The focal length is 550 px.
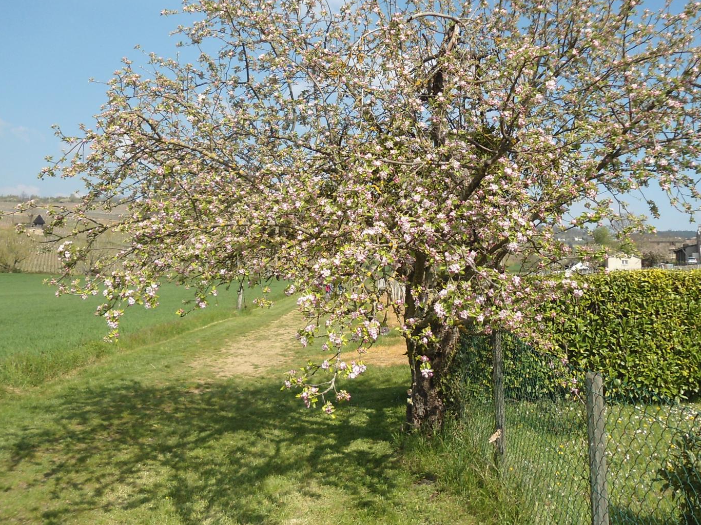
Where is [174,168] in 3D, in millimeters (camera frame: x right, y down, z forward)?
(-2280, -1225, 7144)

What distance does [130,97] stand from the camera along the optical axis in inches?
329

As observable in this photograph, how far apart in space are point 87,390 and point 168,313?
16055 mm

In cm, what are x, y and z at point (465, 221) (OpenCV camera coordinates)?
(125, -45, 589)

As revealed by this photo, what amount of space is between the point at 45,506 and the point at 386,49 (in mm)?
7754

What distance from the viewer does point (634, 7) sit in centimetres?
740

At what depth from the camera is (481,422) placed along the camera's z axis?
7.03 meters

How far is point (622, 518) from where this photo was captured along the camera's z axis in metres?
4.43

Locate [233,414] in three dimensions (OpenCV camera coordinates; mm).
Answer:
(-2441, 3178, 11801)

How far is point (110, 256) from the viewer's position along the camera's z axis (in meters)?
7.54

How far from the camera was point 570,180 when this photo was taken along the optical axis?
19.4 feet

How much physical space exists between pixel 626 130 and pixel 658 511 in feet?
14.4

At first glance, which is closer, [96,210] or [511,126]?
[511,126]

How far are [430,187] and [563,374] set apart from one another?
2560mm

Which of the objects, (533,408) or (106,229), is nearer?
(533,408)

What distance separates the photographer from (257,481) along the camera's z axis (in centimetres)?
814

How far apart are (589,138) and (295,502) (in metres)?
5.95

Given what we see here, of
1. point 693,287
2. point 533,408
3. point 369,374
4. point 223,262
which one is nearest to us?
point 533,408

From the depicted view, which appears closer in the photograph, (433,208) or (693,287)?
(433,208)

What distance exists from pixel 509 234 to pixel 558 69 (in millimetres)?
2836

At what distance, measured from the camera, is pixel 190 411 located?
1220 centimetres

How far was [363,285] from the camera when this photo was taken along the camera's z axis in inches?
214

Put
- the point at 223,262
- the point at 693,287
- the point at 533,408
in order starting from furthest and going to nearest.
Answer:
the point at 693,287
the point at 223,262
the point at 533,408
